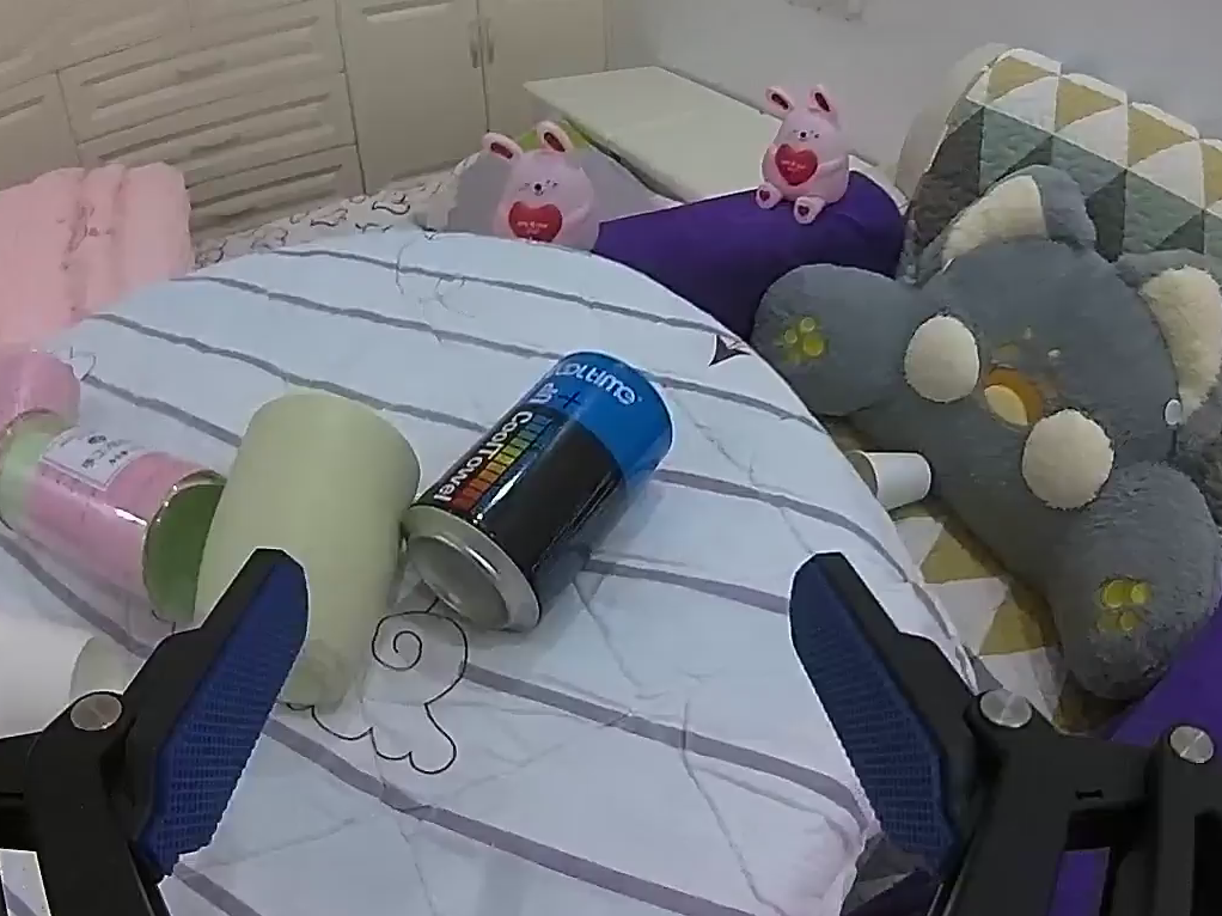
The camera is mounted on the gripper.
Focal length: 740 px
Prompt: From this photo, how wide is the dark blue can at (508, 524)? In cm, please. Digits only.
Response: 5.8

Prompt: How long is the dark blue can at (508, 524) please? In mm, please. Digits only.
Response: 122

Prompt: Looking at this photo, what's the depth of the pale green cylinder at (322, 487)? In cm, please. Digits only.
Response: 25.7

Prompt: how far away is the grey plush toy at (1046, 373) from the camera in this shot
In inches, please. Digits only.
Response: 23.3

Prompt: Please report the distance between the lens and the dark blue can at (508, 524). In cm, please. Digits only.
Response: 25.1

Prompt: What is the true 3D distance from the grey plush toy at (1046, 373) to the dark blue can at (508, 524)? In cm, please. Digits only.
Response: 60.2

